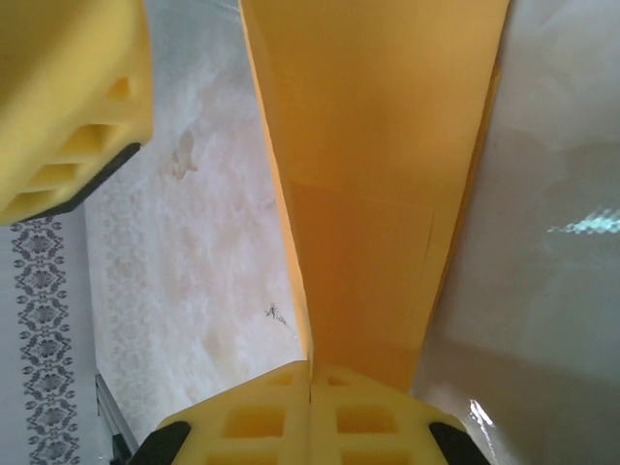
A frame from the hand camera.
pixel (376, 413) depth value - 2.8 in
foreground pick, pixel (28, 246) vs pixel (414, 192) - Pixel (414, 192)
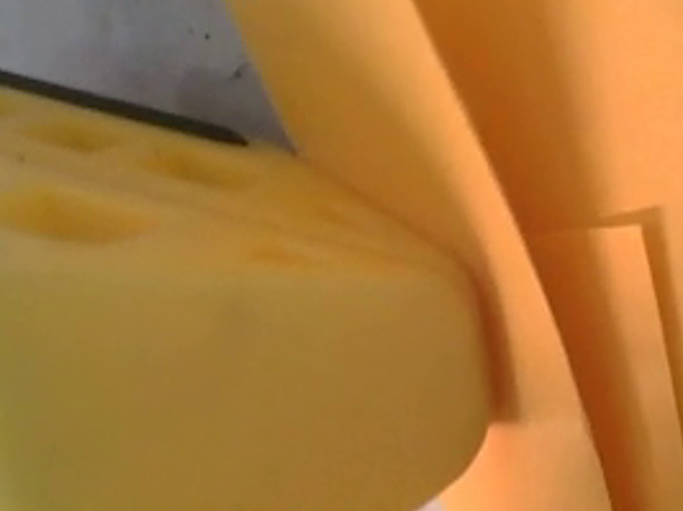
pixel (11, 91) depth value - 3.5 in
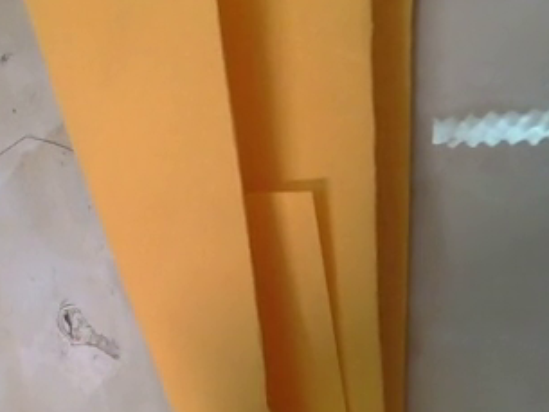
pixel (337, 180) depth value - 2.8 in
